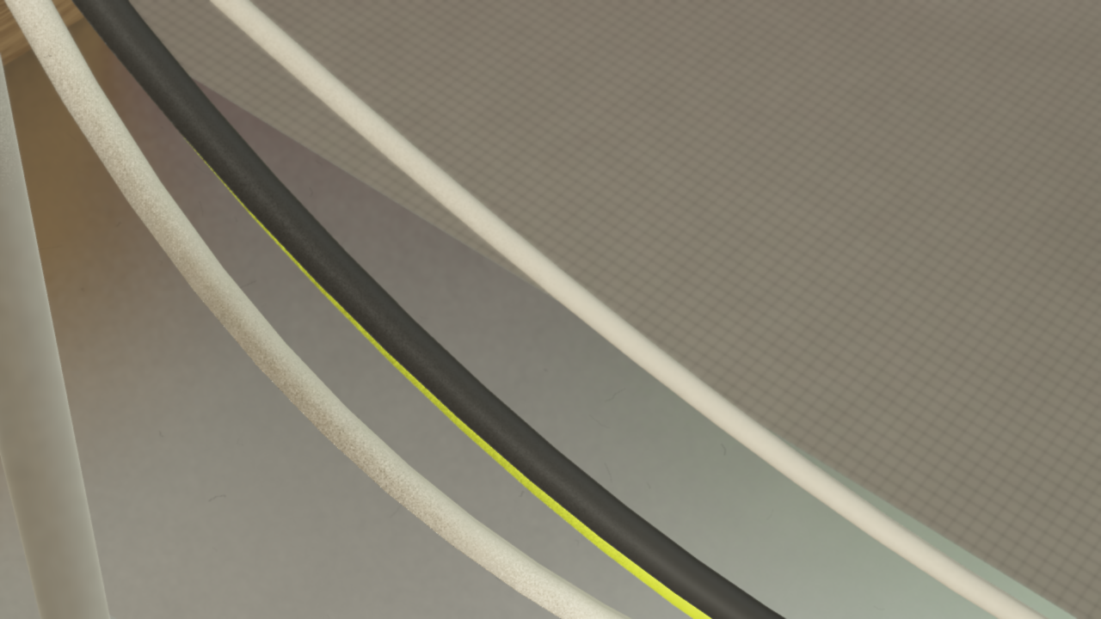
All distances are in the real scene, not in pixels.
the point at 886,554 to the point at 575,587 straight line - 12.1 inches
the point at 803,591 z-depth - 25.2 inches
distance to the point at 648,215 minus distance to the point at 51,562 - 56.9 inches
range to the point at 65,56 - 13.0 inches
depth excess of the point at 725,50 over the point at 575,587 - 68.4 inches
straight-line distance the point at 51,562 to the point at 648,215 - 58.1 inches
camera-to-point at 886,554 distance - 25.8 inches
